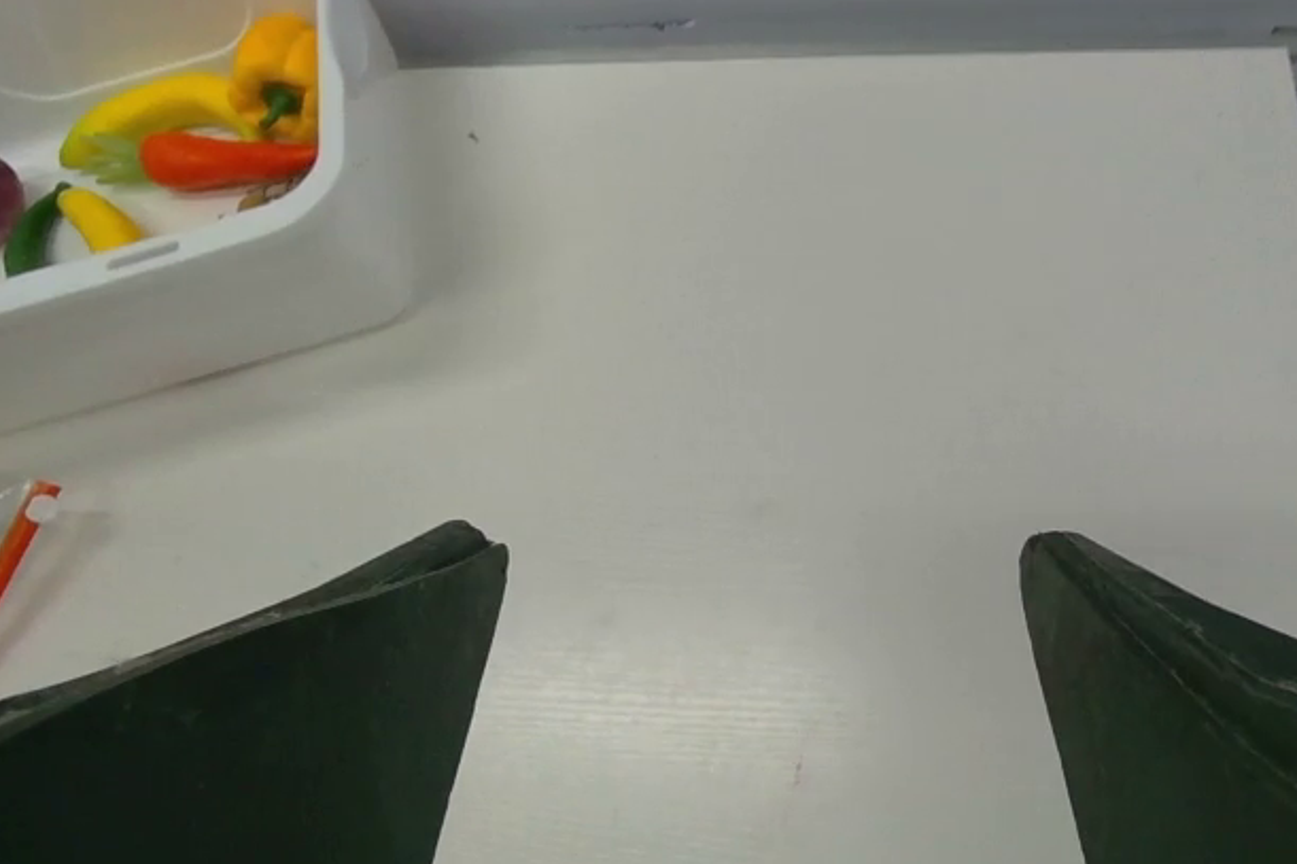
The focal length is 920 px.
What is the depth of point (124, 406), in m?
0.598
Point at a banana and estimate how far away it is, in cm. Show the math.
Position in the image: (183, 100)
Edges: (70, 131), (229, 104)
Size in pixels = sqrt((229 - 70)^2 + (131 - 104)^2) = 161 px
True size: about 12.1 cm
Distance from the camera = focal length * true size / size in pixels = 920 * 12.1 / 161 = 69.1 cm
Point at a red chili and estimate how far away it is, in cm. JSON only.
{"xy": [189, 160], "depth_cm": 62.7}
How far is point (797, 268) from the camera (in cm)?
58.9
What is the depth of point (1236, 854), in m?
0.082
